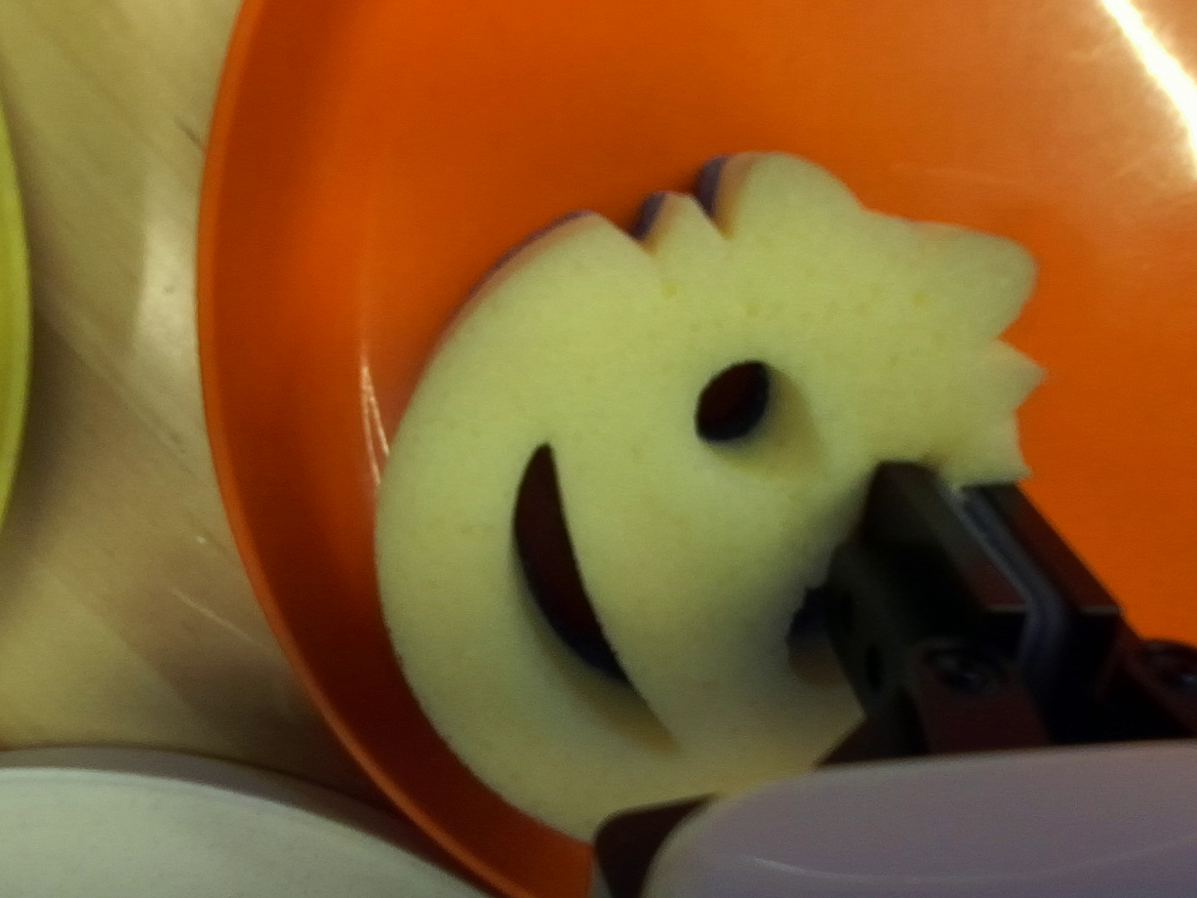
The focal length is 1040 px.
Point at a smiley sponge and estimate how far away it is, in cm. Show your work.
Location: (685, 375)
Endpoints: (481, 778), (865, 209)
Apparent size = √((865 − 481)² + (778 − 209)²) = 686 px
Physical size ≈ 10.3 cm
Distance from the camera = focal length × physical size ÷ apparent size = 1040 × 10.3 ÷ 686 = 15.6 cm
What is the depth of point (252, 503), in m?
0.17
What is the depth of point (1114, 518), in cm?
19.2
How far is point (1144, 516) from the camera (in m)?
0.19
